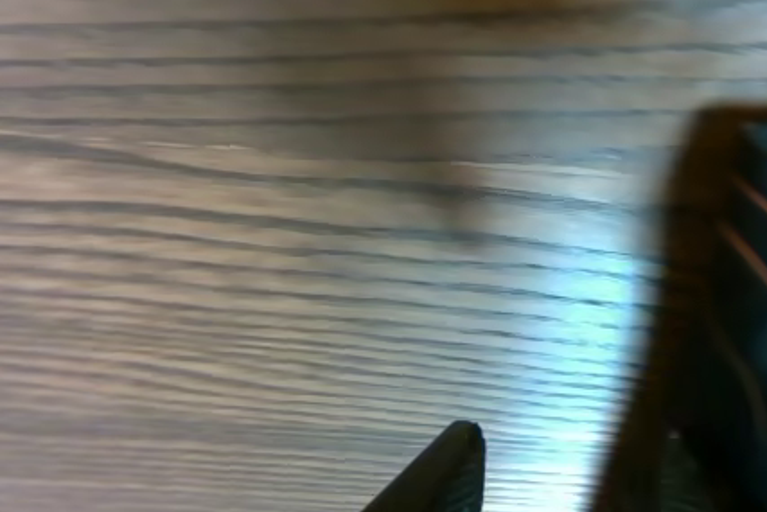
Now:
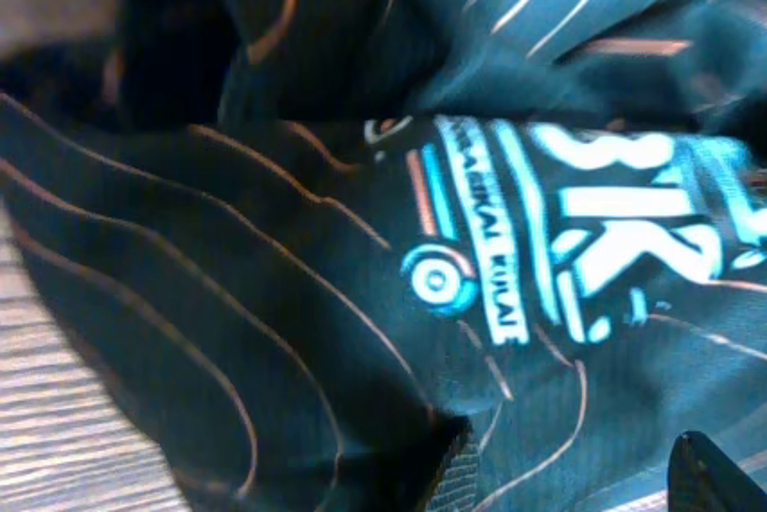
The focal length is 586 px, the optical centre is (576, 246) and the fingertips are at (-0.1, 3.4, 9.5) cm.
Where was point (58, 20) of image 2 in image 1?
[740, 91]
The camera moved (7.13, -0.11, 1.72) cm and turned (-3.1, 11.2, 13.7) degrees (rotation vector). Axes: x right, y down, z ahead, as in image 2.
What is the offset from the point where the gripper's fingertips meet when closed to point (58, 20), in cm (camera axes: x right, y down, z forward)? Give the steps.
Match in image 1: (740, 91)
Lens distortion: small
Corrected for the turn = (740, 91) rotated by (3.1, -11.2, -13.7) degrees = (580, 41)
Parallax in x = 580 − 58 = 522 px
Pixels from centre = 580 − 576 = 4 px
Depth = (focal length × move right − pixels from centre × move ahead) ÷ parallax = (586 × 7.13 − 4 × 1.72) ÷ 522 = (4178.18 − 6.88) ÷ 522 = 4171.3 ÷ 522 = 8.0 cm
Right of the camera = (x − centre x) × depth ÷ focal length = (58 − 576) × 8.0 ÷ 586 = -7.1 cm
Down from the camera = (y − centre y) × depth ÷ focal length = (20 − 246) × 8.0 ÷ 586 = -3.1 cm
From the fingertips = (right, down, depth) − fingertips = (-7.1, -3.1, 8.0) − (-0.1, 3.4, 9.5) = (-7.0, -6.5, -1.5) cm
Is that point where the fingertips would close? no
